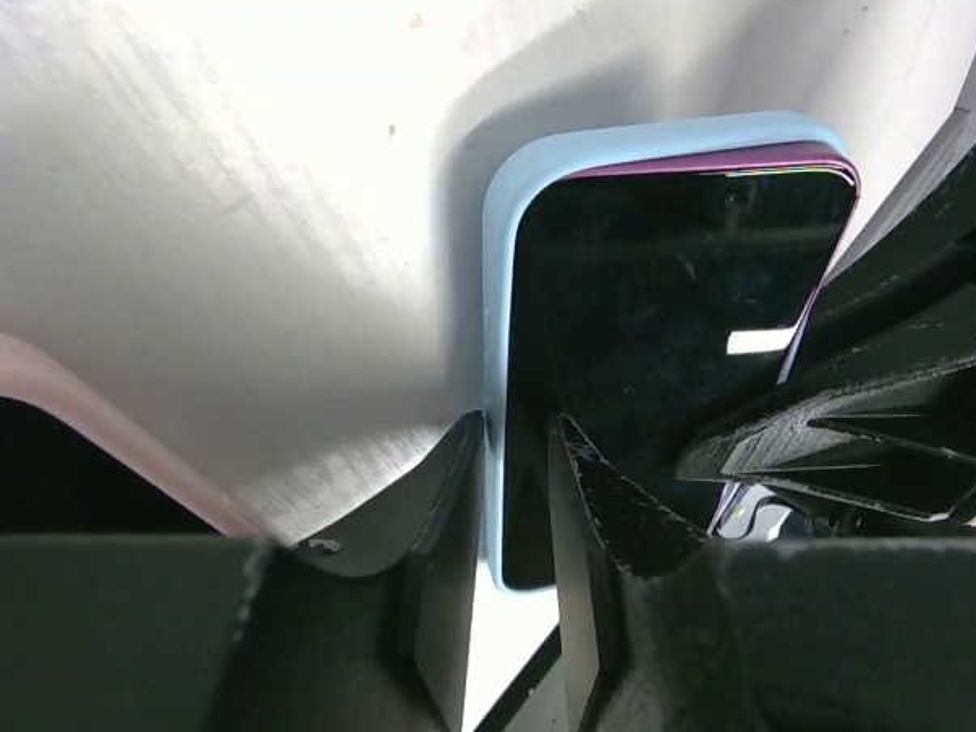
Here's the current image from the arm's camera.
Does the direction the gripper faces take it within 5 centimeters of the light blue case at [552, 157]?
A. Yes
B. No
B
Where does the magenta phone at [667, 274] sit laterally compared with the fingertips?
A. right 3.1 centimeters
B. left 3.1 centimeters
A
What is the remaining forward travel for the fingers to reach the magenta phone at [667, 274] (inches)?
0.5 inches
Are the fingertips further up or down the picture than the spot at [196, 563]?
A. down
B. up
B
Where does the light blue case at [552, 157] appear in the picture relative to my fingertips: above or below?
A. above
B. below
A
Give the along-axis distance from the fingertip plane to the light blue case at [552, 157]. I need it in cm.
1.5 centimeters
